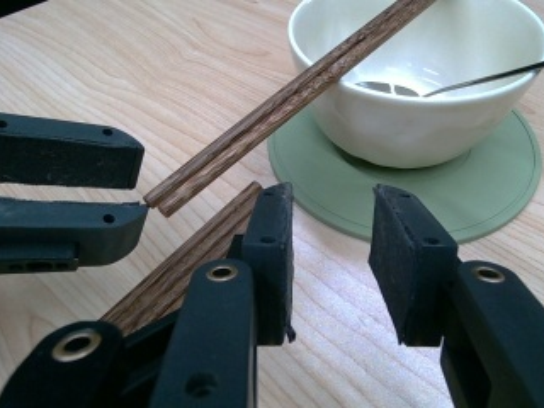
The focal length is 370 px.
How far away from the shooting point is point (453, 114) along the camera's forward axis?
14.0 centimetres

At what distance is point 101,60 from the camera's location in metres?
0.312

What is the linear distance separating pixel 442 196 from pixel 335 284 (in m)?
0.075

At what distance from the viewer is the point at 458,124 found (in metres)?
0.146

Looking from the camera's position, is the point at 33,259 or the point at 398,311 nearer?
the point at 398,311

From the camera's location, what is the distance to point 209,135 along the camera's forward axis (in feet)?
0.791

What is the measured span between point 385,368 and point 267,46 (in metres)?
0.256

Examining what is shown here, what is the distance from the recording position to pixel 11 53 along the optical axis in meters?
0.334

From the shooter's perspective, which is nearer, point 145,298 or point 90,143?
point 90,143

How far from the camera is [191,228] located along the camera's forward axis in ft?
0.645

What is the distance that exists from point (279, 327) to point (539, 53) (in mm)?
167

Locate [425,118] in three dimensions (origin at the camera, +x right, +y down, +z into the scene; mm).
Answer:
(62, -34, 143)

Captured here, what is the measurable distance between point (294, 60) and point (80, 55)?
0.767 ft

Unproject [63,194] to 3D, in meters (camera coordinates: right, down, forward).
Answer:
(-0.118, -0.005, 0.221)

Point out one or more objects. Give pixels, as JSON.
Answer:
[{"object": "spoon", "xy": [488, 77]}]

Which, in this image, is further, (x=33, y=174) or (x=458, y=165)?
(x=458, y=165)

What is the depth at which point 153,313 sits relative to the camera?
161mm

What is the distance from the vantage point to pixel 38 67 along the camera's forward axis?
0.315 metres
